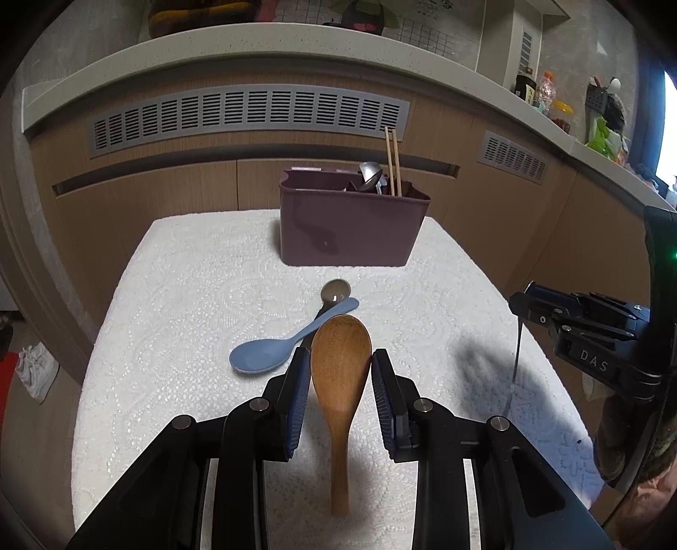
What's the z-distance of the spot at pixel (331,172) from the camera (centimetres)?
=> Depth: 32.5 cm.
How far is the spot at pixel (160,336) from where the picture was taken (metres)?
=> Estimated at 0.214 m.
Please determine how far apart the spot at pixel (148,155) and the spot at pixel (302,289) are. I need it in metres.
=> Roughly 0.361 m.
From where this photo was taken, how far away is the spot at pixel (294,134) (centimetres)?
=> I'd estimate 36.8 cm.
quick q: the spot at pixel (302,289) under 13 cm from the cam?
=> no
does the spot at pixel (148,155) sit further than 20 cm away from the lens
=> yes
